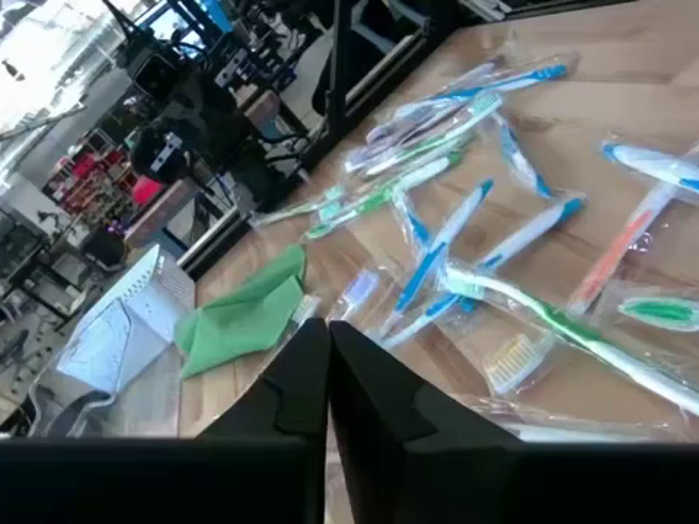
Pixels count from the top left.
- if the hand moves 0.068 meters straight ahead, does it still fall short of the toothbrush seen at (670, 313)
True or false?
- true
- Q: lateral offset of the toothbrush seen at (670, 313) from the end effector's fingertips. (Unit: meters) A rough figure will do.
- My estimate is 0.16 meters to the right.
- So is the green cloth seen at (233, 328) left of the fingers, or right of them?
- Left, as far as I can tell.
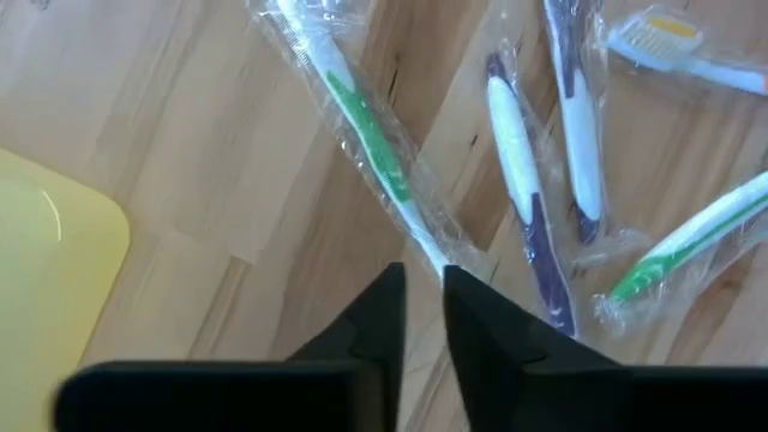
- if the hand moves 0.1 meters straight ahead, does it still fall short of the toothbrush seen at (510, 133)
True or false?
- false
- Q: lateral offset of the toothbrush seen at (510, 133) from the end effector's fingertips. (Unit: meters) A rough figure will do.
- My estimate is 0.04 meters to the right.
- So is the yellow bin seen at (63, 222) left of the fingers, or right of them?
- Left, as far as I can tell.
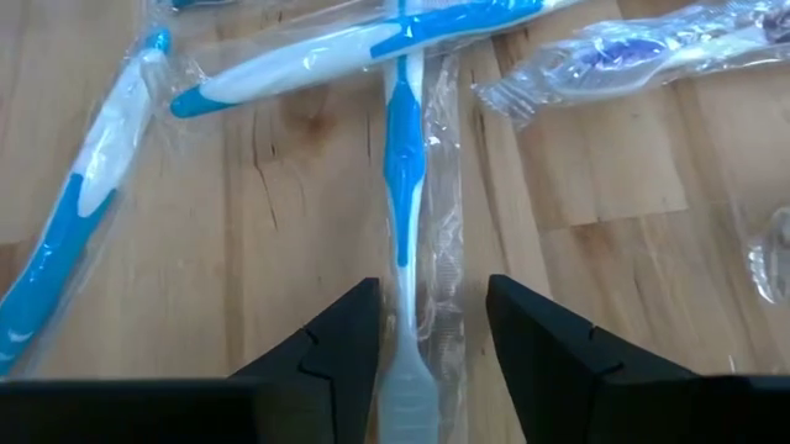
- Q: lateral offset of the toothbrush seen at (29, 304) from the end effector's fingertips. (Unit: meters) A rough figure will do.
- My estimate is 0.12 meters to the left.
